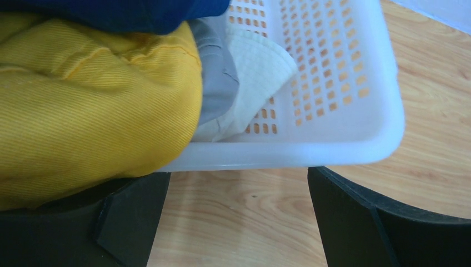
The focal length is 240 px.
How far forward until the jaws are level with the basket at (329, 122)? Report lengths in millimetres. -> Something like 44 millimetres.
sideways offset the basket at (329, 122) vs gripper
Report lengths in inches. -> It comes to 2.7 inches to the right.
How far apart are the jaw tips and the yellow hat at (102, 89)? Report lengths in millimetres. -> About 88 millimetres from the yellow hat at (102, 89).
